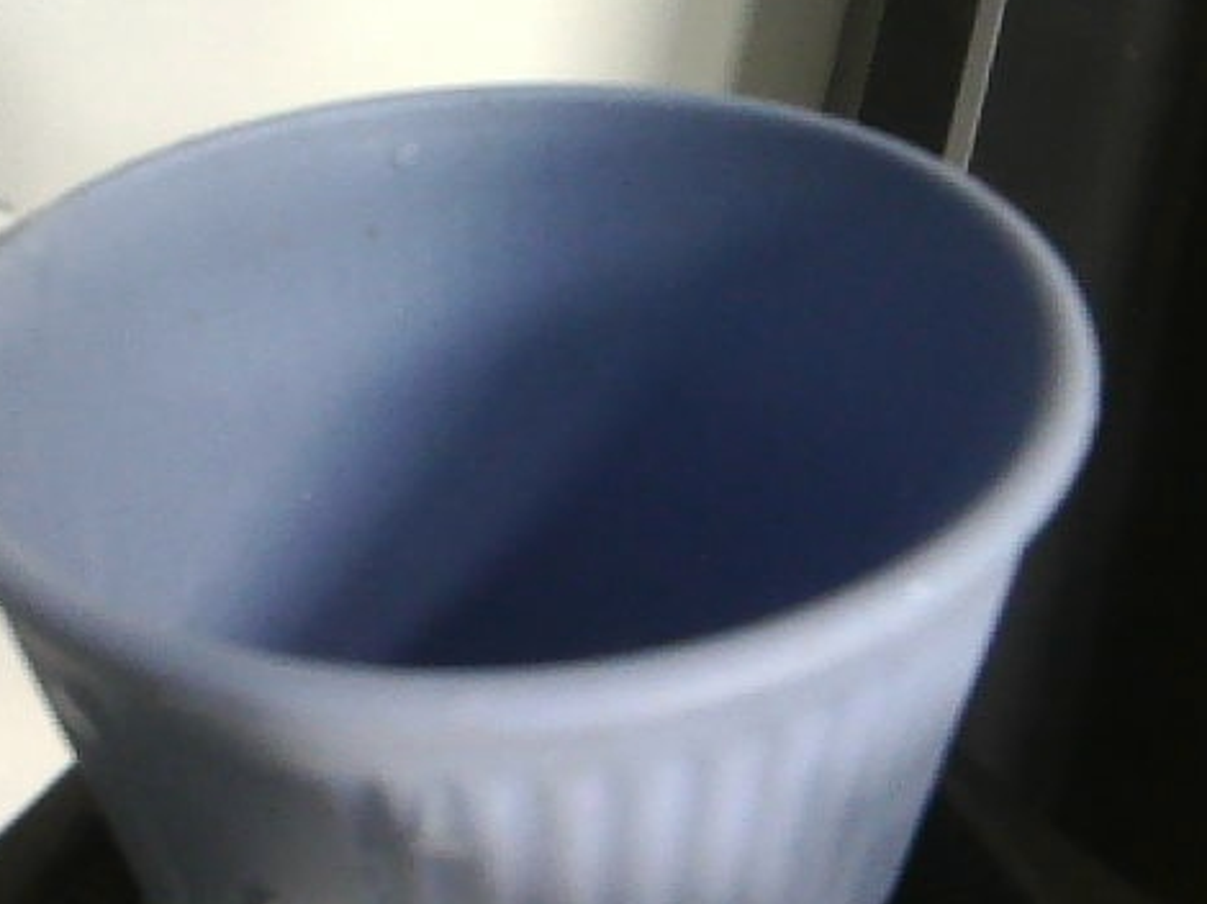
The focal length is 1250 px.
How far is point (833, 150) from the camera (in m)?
0.11
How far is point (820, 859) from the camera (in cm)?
8.2
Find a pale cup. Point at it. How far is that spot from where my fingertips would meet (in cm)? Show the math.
Where the fingertips would meet: at (533, 828), depth ≈ 11.7 cm
Pale cup: at (517, 594), depth ≈ 15.2 cm
Ahead = object depth - fingertip depth = 15.2 - 11.7 = 3.5 cm
Right of the fingertips ≈ -0.2 cm
Down from the fingertips ≈ -1.9 cm
Straight-line distance = √(ahead² + right² + down²) = √(3.5² + (-0.2)² + (-1.9)²) = 4.0 cm
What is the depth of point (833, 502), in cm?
12.1
